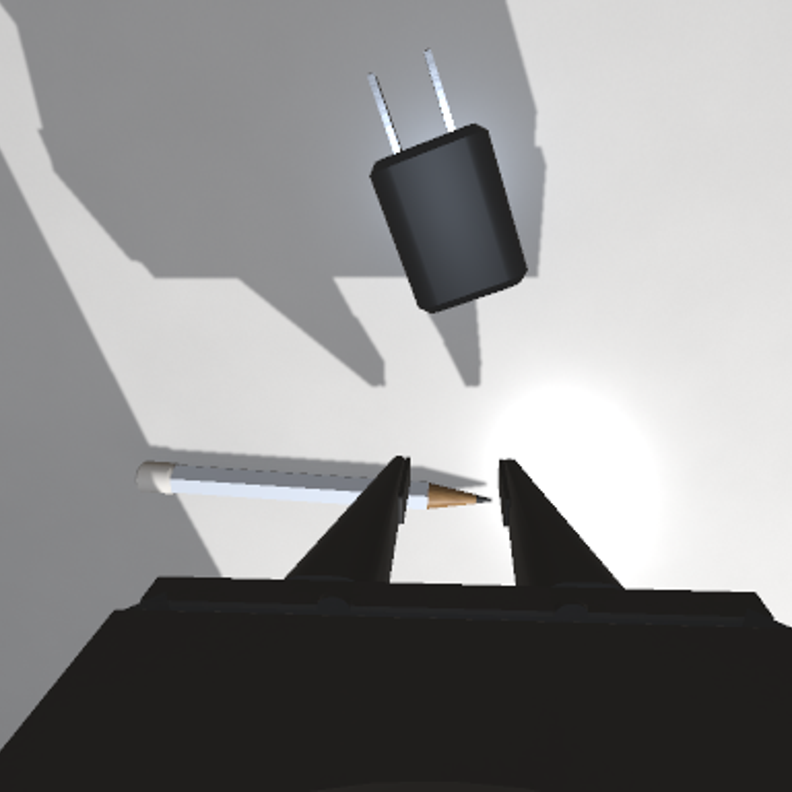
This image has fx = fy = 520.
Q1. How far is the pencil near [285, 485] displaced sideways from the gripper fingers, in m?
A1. About 0.051m to the left.

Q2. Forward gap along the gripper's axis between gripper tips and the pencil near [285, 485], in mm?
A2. I'd say 16mm.

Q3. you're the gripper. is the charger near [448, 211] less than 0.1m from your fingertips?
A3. Yes

